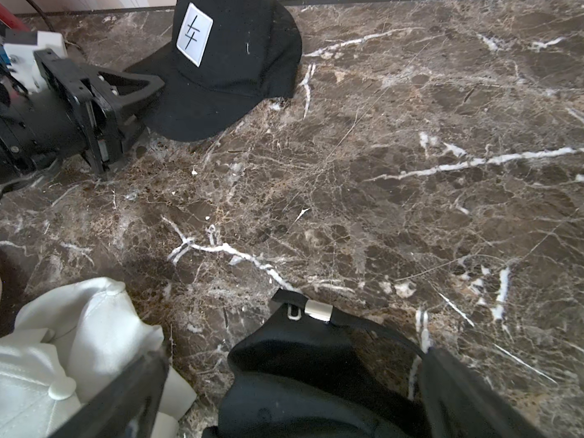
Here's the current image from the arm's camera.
How deep is the black cap relative to the fingertips, in the gripper's pointing direction, in cm? Tell me briefly. Answer: 28.3 centimeters or so.
For alignment with the black cap, is a rightward move of the end effector required? True or false? Answer: false
